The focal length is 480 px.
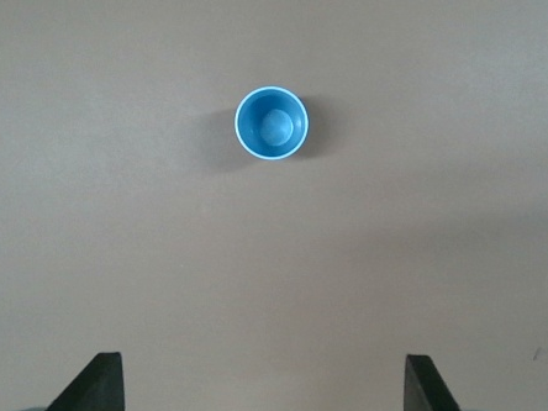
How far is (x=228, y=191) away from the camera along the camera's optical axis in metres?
0.622

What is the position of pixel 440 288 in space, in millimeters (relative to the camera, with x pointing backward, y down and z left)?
(-627, 110, -221)

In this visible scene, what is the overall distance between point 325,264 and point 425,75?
274 mm

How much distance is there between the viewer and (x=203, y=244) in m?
0.631

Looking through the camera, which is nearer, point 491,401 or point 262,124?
point 262,124

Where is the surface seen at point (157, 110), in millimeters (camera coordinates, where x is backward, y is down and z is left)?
(-614, -121, 148)

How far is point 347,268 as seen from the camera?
24.72 inches

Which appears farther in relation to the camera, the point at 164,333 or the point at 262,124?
the point at 164,333

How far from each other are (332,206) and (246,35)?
24.3 centimetres

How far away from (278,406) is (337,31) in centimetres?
50.1

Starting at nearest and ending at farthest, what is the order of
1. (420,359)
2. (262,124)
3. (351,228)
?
1. (420,359)
2. (262,124)
3. (351,228)

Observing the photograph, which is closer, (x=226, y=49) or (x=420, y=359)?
(x=420, y=359)

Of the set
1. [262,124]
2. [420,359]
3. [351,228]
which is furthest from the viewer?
[351,228]

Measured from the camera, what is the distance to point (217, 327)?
2.106 feet

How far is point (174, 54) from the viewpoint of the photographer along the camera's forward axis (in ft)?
1.988

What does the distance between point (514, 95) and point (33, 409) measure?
2.497ft

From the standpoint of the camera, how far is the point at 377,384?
2.112ft

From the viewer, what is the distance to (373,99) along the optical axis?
60.4 centimetres

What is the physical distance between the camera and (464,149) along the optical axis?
606 millimetres

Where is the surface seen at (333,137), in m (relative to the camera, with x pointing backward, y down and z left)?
(-0.610, -0.087, -0.077)

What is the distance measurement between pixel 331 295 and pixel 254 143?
22.8 cm

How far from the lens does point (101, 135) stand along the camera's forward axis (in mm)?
620

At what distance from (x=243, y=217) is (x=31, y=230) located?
0.913 feet
